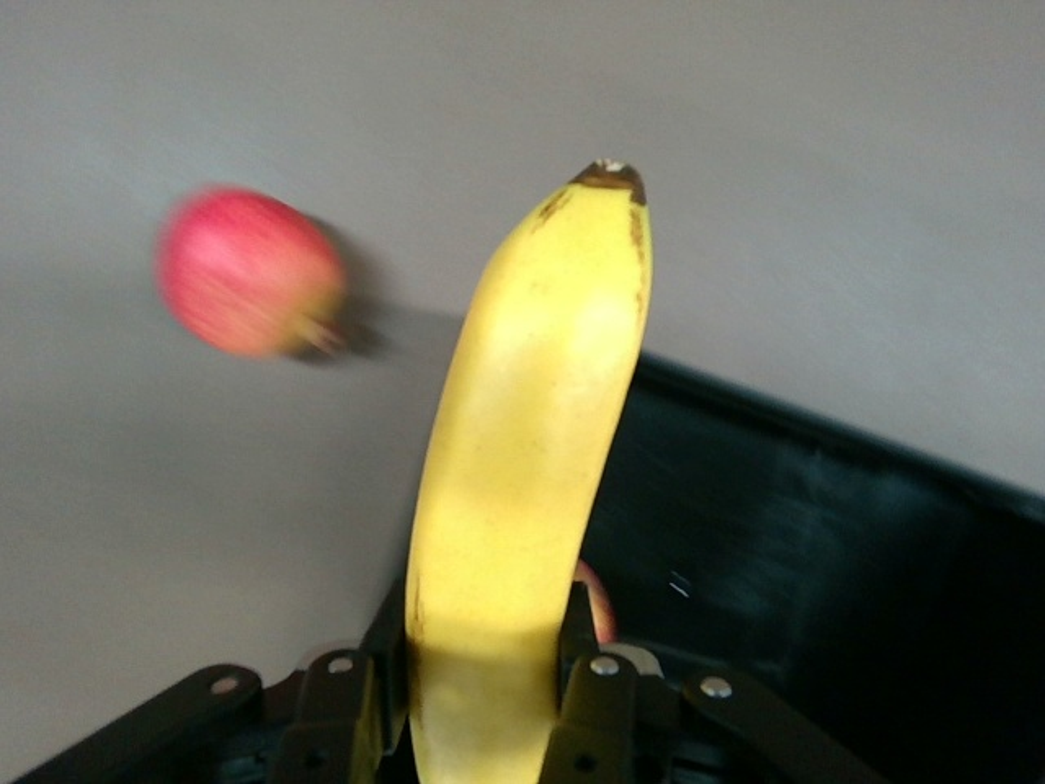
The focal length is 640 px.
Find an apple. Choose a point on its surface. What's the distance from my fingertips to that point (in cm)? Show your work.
Where the fingertips would meet: at (488, 638), depth ≈ 16.4 cm
Apple: at (252, 278), depth ≈ 27.1 cm
Ahead = object depth − fingertip depth = 27.1 − 16.4 = 10.7 cm
Right of the fingertips ≈ -10.8 cm
Down from the fingertips ≈ -11.4 cm
Distance = √(ahead² + right² + down²) = √(10.7² + (-10.8)² + (-11.4)²) = 19.0 cm
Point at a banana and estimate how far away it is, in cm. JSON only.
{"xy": [546, 355], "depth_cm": 11.7}
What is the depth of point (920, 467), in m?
0.368
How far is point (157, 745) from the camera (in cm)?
9.3
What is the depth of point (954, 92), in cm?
33.9
